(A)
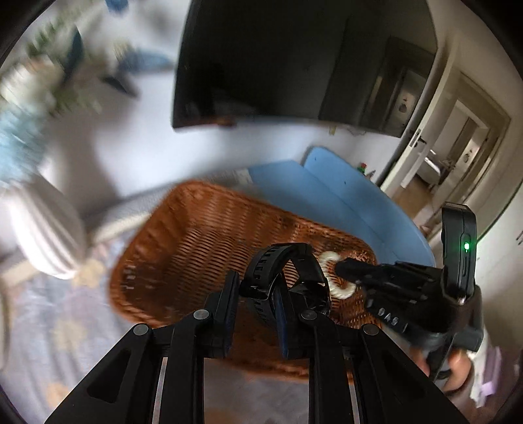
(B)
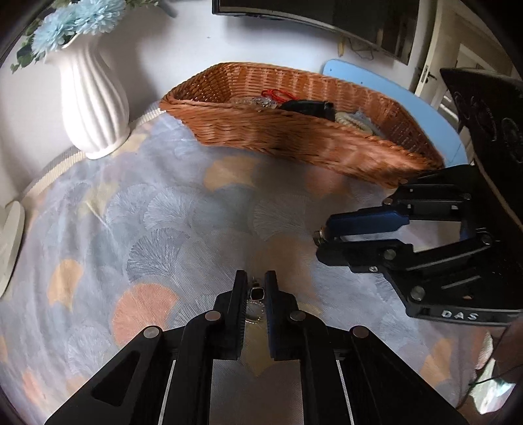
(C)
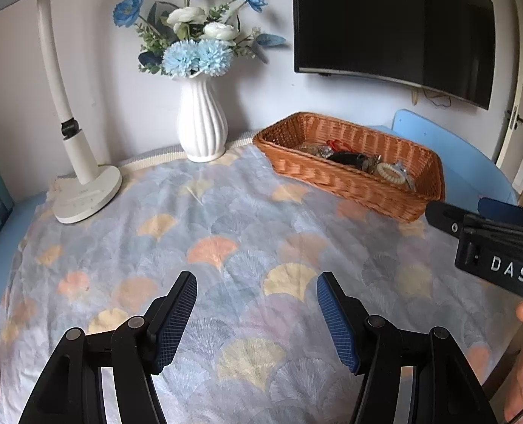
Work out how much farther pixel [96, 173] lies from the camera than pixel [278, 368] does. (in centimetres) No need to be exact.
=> 21
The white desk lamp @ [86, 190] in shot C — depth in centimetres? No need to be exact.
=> 34
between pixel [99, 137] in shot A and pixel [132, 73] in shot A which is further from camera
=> pixel [99, 137] in shot A
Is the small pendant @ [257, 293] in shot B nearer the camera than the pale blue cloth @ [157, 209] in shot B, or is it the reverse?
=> small pendant
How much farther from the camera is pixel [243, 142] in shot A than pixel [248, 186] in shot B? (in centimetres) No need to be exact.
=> 19
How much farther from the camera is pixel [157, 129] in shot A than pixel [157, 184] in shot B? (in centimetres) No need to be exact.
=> 7
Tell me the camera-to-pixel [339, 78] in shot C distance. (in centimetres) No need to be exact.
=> 48
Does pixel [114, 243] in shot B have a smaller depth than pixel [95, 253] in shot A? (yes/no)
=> Yes.
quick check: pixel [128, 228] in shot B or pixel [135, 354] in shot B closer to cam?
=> pixel [135, 354] in shot B
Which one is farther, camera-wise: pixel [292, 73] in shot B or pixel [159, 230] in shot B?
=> pixel [292, 73] in shot B
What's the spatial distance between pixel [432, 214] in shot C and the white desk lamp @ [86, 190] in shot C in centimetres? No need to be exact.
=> 50
